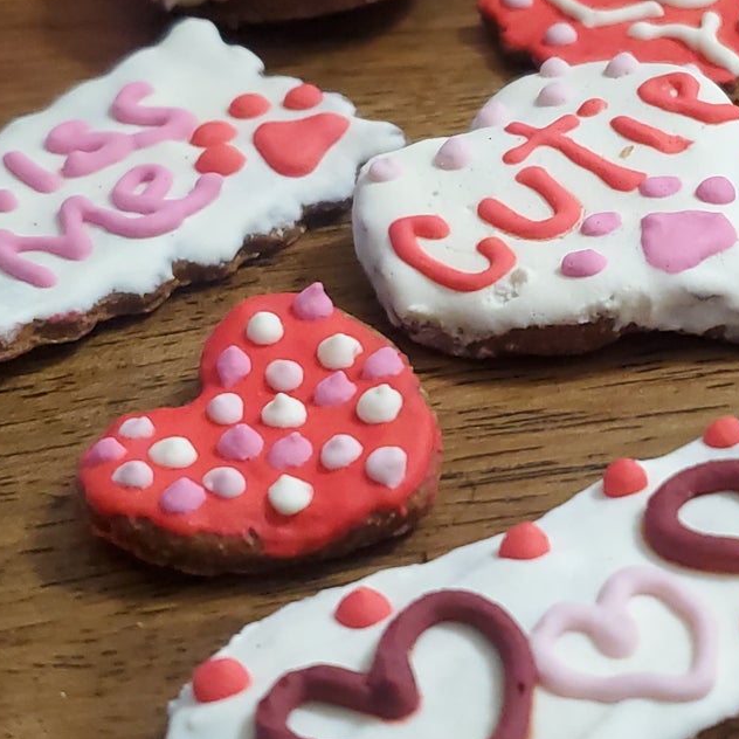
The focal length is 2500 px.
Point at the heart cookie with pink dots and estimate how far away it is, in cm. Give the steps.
Pixel: (271, 444)
Edge pixels: (91, 517), (420, 386)
Size in pixels = √((420 − 91)² + (517 − 386)²) = 354 px
Actual size ≈ 4.7 cm
Distance = focal length × actual size / size in pixels = 2500 × 4.7 / 354 = 33.2 cm
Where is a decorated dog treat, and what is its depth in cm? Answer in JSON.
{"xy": [616, 661], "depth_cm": 30.8}
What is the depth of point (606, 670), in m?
0.306
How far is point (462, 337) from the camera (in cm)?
36.1
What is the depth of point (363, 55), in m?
0.429
